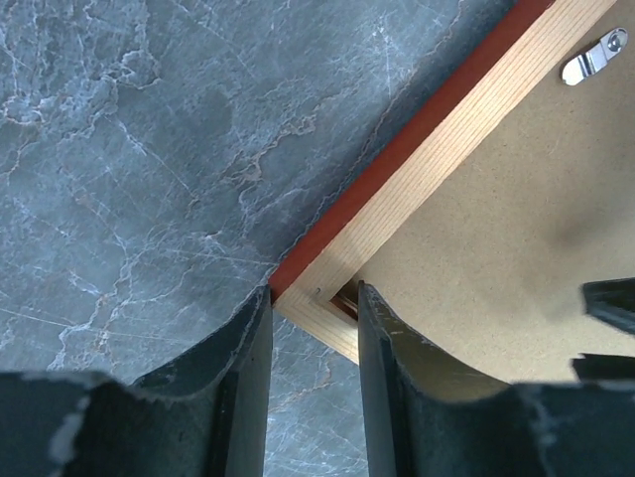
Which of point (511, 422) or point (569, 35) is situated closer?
point (511, 422)

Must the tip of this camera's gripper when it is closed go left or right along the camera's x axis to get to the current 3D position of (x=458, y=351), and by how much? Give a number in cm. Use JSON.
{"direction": "right", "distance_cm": 6.0}

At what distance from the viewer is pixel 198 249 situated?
15.2cm

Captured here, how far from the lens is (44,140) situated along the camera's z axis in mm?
129

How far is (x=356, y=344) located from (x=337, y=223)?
5.5cm

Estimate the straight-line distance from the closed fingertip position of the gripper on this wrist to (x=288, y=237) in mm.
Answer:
23

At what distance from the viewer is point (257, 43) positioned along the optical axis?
127 mm

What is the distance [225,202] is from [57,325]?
0.077m

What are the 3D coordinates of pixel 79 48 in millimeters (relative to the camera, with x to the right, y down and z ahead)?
(-67, -53, 120)

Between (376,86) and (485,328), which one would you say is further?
(485,328)

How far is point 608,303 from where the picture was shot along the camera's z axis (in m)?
0.132

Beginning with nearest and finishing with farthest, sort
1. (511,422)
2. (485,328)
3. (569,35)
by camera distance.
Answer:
(511,422)
(569,35)
(485,328)

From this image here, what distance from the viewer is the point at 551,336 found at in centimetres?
18.8

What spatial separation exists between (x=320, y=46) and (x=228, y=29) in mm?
28

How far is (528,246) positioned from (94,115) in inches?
6.20

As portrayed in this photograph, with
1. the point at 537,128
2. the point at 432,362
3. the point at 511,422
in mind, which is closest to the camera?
the point at 511,422

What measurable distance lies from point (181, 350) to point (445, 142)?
0.123m

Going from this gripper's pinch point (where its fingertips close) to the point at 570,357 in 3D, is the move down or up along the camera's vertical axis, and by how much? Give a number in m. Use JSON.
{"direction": "down", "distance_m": 0.036}

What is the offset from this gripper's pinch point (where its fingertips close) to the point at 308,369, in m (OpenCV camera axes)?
(-0.004, 0.035, 0.028)

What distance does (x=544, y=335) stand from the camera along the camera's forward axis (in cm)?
18.6

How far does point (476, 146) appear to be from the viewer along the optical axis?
0.143 meters

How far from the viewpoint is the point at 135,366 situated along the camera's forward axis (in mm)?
167

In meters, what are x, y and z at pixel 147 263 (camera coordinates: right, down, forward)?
(-0.059, 0.009, 0.151)

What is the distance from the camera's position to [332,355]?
17.7 cm

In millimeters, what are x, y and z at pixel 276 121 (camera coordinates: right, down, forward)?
(-13, -37, 138)

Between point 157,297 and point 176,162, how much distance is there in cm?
5.1

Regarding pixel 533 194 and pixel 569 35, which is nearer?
pixel 569 35
